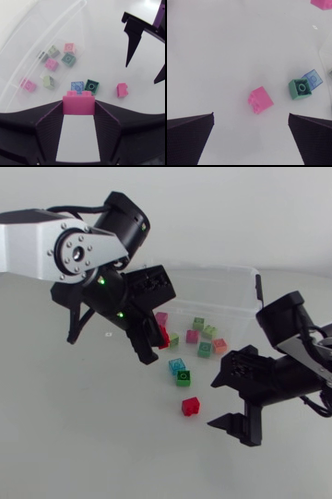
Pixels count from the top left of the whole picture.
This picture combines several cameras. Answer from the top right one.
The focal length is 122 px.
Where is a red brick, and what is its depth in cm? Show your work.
Pixel: (261, 99)
Edges: (253, 90), (265, 109)
Size in pixels = sqrt((265 - 253)^2 + (109 - 90)^2) = 22 px
Real size ≈ 3.1 cm
Distance from the camera = focal length * real size / size in pixels = 122 * 3.1 / 22 = 17.2 cm
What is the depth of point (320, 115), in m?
0.202
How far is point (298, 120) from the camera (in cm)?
8.5
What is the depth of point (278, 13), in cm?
31.7
